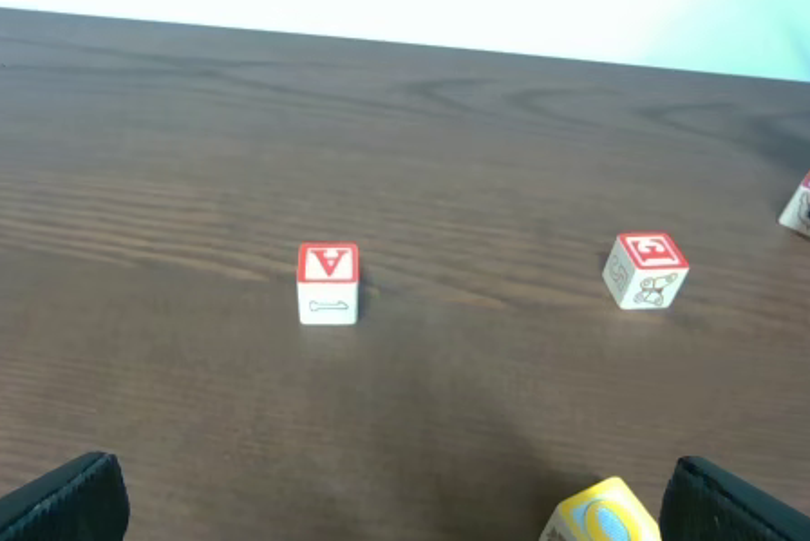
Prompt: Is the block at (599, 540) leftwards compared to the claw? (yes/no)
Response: no

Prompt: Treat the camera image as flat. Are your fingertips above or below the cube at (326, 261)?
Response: below

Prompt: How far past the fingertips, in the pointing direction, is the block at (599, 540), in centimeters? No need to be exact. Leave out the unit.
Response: 7

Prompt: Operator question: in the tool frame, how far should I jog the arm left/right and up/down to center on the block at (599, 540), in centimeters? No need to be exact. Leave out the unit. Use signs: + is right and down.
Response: (7, 10)

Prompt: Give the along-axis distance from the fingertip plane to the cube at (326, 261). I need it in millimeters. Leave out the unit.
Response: 200

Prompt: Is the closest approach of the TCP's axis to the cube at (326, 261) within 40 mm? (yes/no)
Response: no

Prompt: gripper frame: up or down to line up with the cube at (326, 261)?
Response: down

